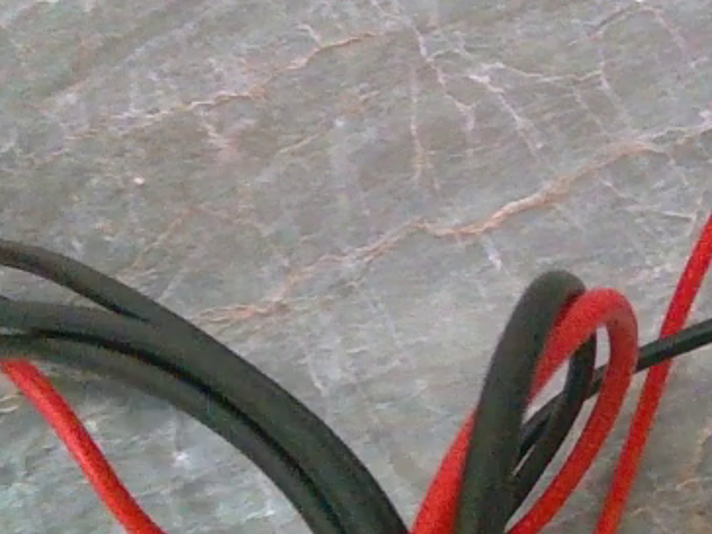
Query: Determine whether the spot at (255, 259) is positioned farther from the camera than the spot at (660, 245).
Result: yes
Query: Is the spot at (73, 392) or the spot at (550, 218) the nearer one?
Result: Comparing the spot at (73, 392) with the spot at (550, 218), the nearer to the camera is the spot at (550, 218).
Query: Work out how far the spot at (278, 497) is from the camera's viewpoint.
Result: The z-distance from the camera to the spot at (278, 497) is 15.3 cm.
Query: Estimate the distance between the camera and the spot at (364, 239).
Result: The camera sees the spot at (364, 239) at a depth of 16.2 cm.
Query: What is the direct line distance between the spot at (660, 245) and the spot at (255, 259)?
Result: The 3D distance between the spot at (660, 245) and the spot at (255, 259) comes to 8.5 cm.
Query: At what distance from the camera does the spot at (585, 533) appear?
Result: Relative to the camera, the spot at (585, 533) sits at a depth of 12.8 cm.
